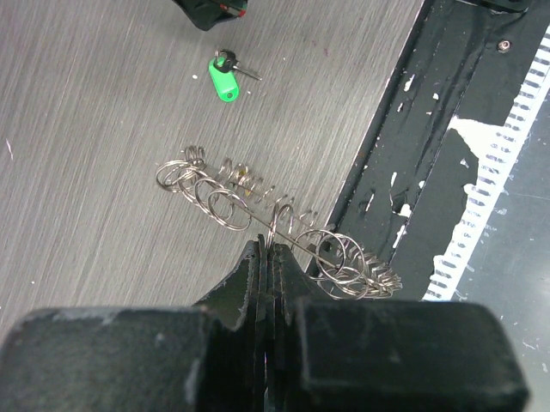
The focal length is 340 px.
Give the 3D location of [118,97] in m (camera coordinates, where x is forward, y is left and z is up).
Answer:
(0.370, 0.174, 0.122)

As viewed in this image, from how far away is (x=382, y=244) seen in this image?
0.333 metres

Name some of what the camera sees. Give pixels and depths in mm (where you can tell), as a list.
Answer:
- keyring (258, 215)
- small black-headed key (226, 60): 348 mm
- green-headed key (223, 83): 350 mm

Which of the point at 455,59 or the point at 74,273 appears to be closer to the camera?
the point at 455,59

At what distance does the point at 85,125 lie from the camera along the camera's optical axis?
37.6 cm

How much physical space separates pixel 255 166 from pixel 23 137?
27.8 centimetres

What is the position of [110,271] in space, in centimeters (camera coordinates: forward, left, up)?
(37.8, 18.7, -7.2)

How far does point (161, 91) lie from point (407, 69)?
0.833 feet

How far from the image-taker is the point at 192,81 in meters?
0.357

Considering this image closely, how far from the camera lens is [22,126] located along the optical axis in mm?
388

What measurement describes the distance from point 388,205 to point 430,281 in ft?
0.275

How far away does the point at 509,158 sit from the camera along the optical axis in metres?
0.314

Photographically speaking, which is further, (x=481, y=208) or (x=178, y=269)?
(x=178, y=269)

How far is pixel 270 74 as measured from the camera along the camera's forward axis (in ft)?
1.133

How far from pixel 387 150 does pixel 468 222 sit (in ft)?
0.341

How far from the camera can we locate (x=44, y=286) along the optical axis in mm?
391

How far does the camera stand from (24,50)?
38.4cm
